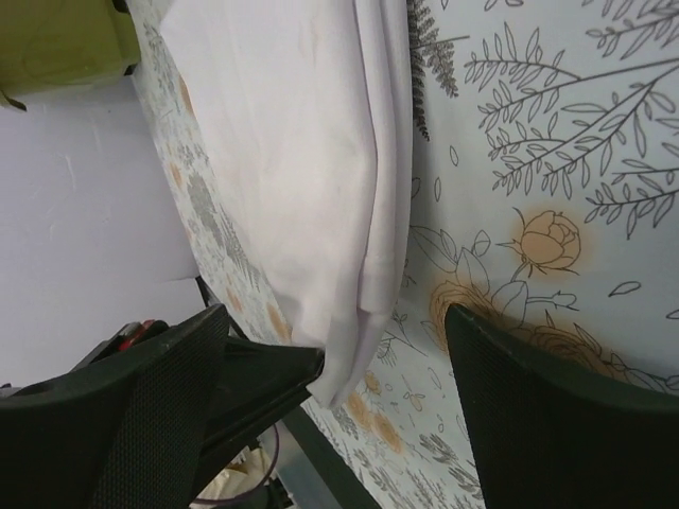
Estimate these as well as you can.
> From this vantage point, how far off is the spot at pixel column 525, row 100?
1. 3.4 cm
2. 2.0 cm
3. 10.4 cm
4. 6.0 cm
3. 10.4 cm
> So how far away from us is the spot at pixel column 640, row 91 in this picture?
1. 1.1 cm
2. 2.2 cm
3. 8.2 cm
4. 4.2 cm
3. 8.2 cm
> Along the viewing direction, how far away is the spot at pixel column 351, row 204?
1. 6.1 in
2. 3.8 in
1. 6.1 in
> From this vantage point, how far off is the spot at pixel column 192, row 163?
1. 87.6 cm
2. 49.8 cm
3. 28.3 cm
2. 49.8 cm
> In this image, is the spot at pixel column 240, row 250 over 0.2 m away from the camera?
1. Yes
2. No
1. Yes
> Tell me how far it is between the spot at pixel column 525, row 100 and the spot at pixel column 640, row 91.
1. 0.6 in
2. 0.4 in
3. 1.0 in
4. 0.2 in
3. 1.0 in
